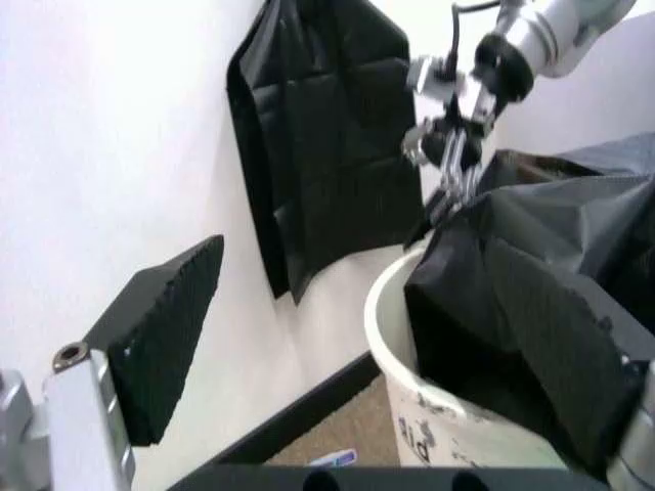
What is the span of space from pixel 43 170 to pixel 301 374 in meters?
0.44

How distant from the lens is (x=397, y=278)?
1.238ft

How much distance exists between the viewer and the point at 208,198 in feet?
1.60

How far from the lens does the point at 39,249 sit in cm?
39.6

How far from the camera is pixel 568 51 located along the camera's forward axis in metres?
0.37

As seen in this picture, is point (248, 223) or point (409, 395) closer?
point (409, 395)

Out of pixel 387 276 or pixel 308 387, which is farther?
pixel 308 387

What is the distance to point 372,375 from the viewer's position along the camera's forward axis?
0.69 m

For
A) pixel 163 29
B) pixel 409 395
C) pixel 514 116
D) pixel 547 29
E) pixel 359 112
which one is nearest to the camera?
pixel 409 395

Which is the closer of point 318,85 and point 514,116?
point 318,85

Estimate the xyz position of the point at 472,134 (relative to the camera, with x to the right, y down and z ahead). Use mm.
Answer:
(160, -93, 363)

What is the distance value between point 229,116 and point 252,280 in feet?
0.64

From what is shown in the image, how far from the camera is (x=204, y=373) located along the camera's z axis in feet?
1.69

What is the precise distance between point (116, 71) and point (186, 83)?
0.274ft

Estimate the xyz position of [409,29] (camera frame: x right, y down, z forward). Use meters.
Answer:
(0.162, -0.316, 0.640)

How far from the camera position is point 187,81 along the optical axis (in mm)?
456

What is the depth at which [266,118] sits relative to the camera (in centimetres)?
44.5

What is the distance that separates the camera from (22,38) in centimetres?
36.9

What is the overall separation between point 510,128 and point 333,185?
504mm

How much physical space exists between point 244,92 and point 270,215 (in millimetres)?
136

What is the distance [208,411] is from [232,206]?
0.25 m

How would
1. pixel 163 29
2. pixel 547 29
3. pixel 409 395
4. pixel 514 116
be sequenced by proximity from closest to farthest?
pixel 409 395 < pixel 547 29 < pixel 163 29 < pixel 514 116

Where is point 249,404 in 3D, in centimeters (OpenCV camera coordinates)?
(-13.1, 20.1, 56.5)
